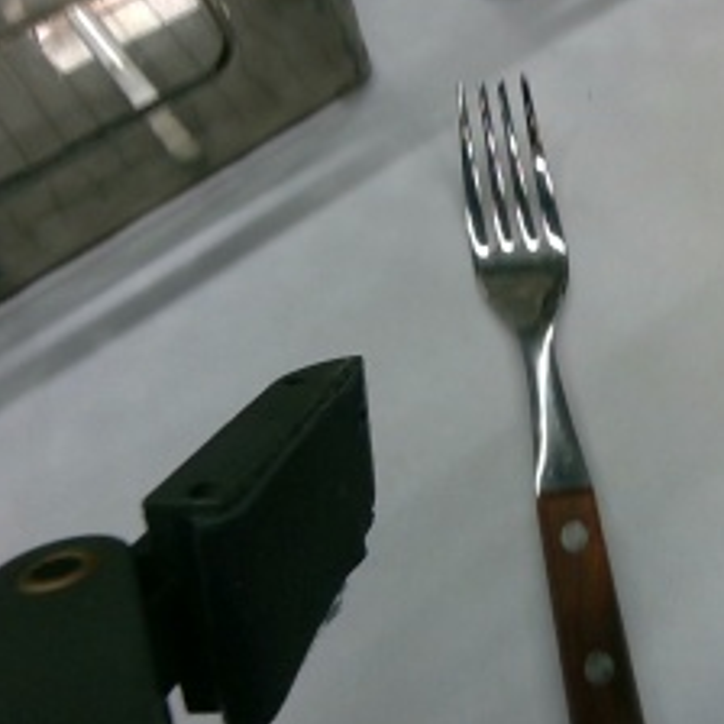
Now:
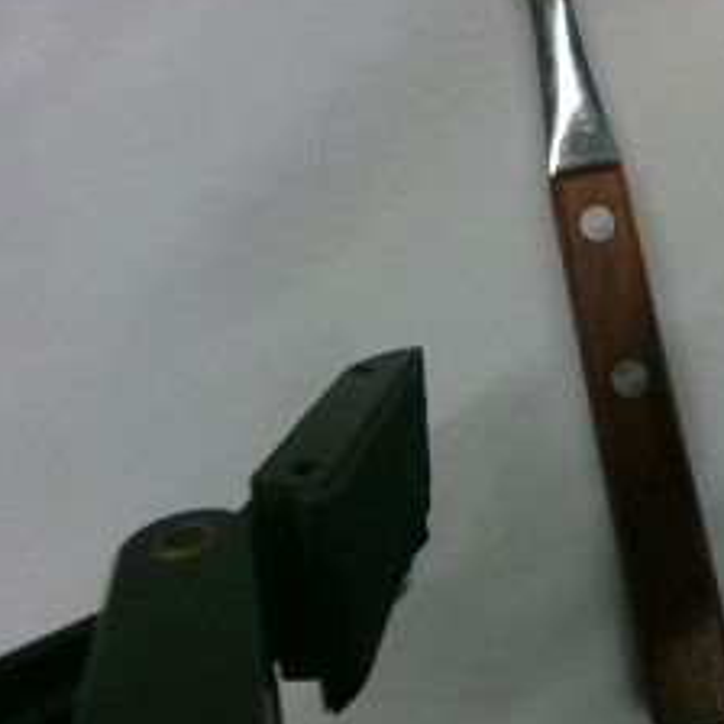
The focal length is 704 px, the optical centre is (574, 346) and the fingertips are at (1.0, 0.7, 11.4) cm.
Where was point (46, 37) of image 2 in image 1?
[153, 370]
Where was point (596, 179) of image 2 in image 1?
[573, 499]
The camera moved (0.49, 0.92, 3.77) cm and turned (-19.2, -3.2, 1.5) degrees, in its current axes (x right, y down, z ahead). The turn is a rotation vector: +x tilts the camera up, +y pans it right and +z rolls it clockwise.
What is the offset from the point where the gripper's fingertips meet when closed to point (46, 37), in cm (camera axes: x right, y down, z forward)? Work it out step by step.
In image 1: (153, 370)
Lens distortion: small
Corrected for the turn = (153, 370) rotated by (19.2, 3.2, -1.5) degrees = (186, 142)
Disparity in x = 186 - 46 = 140 px
Pixels from centre = 186 - 574 = -388 px
Depth = (focal length × move right - pixels from centre × move ahead) / disparity = (704 × 0.49 - (-388) × 3.77) / 140 = (344.96 - (-1462.76)) / 140 = 1807.72 / 140 = 12.9 cm
Right of the camera = (x - centre x) × depth / focal length = (46 - 574) × 12.9 / 704 = -9.7 cm
Down from the camera = (y - centre y) × depth / focal length = (37 - 346) × 12.9 / 704 = -5.7 cm
Offset = (right, down, depth) - fingertips = (-9.7, -5.7, 12.9) - (1.0, 0.7, 11.4) = (-10.7, -6.4, 1.5) cm
Between the fingers? no
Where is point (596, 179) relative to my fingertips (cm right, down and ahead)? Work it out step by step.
In image 1: (573, 499)
Lens distortion: small
Corrected for the turn = (573, 499) rotated by (19.2, 3.2, -1.5) degrees = (613, 260)
Disparity in y = 260 - 179 = 81 px
Pixels from centre = 260 - 346 = -86 px
Depth = (focal length × move down - pixels from centre × move ahead) / disparity = (704 × 0.92 - (-86) × 3.77) / 81 = (647.68 - (-324.22)) / 81 = 971.9 / 81 = 12.0 cm
Right of the camera = (x - centre x) × depth / focal length = (596 - 574) × 12.0 / 704 = 0.4 cm
Down from the camera = (y - centre y) × depth / focal length = (179 - 346) × 12.0 / 704 = -2.8 cm
Offset = (right, down, depth) - fingertips = (0.4, -2.8, 12.0) - (1.0, 0.7, 11.4) = (-0.6, -3.5, 0.6) cm
Between the fingers? no
